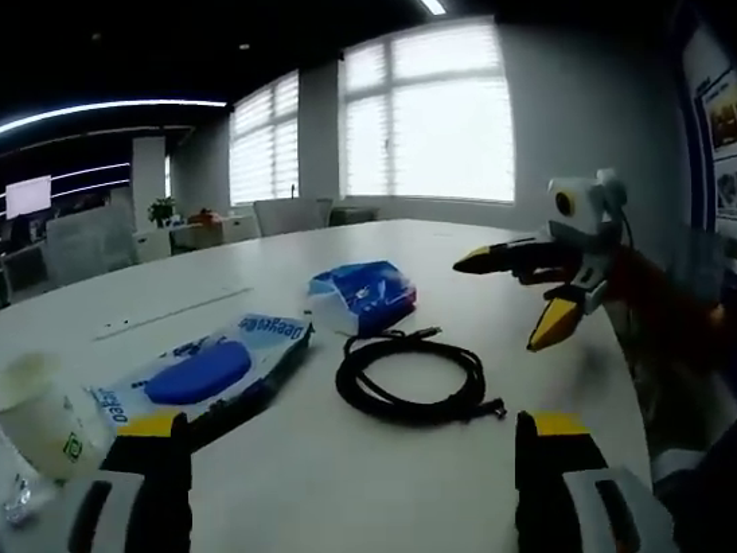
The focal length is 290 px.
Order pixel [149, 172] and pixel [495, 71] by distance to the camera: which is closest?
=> pixel [495, 71]
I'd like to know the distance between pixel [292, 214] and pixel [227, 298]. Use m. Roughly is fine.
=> approx. 1.3 meters
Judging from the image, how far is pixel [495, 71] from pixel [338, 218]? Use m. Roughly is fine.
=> approx. 1.9 meters
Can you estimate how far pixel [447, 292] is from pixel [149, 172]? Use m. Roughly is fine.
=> approx. 6.2 meters
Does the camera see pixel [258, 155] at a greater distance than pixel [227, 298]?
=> yep
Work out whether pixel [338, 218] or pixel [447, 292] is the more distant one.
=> pixel [338, 218]
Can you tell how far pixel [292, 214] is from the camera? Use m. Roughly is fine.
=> approx. 1.7 meters
